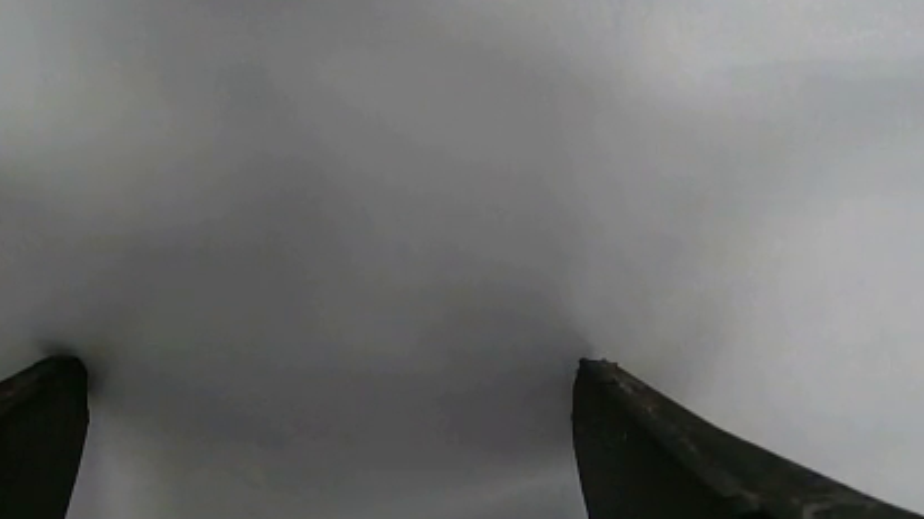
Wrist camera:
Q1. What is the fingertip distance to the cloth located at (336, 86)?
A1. 4.9 centimetres

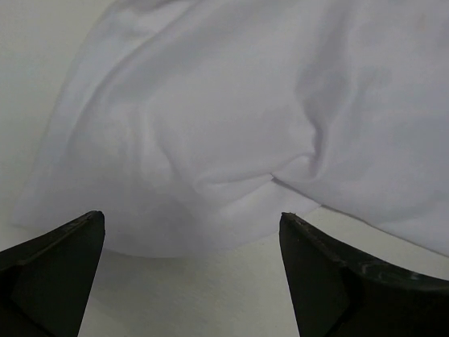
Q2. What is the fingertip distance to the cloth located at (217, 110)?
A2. 13.7 centimetres

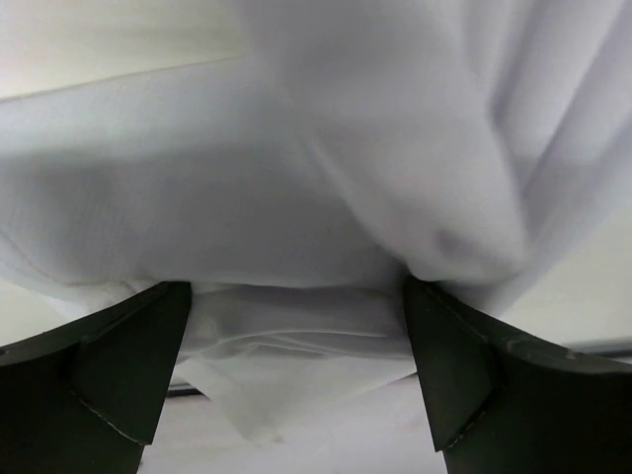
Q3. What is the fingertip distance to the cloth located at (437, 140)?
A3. 7.5 centimetres

